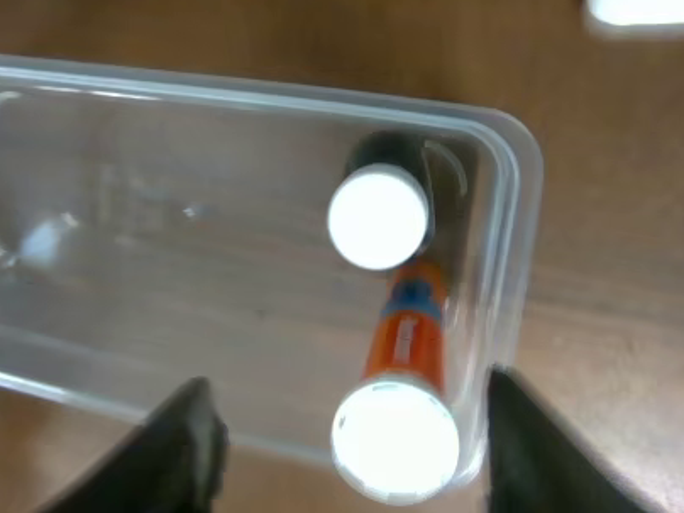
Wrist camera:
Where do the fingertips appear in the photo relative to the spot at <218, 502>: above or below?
Above.
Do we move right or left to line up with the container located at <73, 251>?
Left.
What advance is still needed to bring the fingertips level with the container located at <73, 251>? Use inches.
8.5 inches.
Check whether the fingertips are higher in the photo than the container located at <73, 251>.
No.
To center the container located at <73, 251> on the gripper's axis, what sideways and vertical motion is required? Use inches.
Left: 6.1 inches / down: 3.6 inches.
